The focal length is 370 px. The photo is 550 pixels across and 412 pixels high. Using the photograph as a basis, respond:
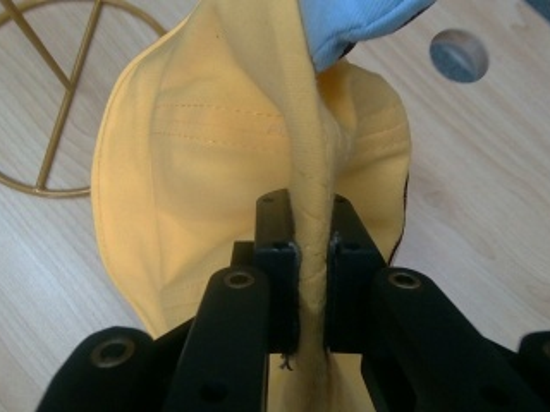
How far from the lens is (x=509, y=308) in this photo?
0.26 metres

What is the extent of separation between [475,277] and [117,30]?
1.039 ft

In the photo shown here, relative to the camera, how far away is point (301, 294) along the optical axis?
85 mm

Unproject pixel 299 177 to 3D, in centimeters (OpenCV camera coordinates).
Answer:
(0.6, -0.7, 8.9)

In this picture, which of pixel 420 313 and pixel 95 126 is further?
pixel 95 126

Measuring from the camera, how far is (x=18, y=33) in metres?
0.26

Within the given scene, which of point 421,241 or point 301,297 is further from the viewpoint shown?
point 421,241

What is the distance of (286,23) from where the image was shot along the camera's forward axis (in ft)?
0.29

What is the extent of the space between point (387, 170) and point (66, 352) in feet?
0.71

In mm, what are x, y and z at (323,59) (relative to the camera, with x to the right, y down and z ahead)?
(12, -36, 91)

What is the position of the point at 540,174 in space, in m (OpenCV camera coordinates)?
(0.202, -0.024, 0.289)

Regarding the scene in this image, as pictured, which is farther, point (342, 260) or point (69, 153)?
point (69, 153)

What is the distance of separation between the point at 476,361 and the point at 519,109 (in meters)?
0.31

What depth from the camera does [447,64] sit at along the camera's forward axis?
311 millimetres

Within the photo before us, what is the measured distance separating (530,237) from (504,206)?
2.8 centimetres

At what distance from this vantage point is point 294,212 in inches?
3.63

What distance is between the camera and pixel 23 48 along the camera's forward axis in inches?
10.34

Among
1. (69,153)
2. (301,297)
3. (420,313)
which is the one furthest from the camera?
(69,153)

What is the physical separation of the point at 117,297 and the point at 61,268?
0.136 ft

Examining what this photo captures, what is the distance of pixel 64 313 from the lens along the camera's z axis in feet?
0.75

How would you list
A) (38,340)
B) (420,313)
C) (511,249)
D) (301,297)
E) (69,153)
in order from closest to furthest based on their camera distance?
(420,313)
(301,297)
(38,340)
(69,153)
(511,249)

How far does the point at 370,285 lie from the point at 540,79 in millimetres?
326

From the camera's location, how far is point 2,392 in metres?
0.21
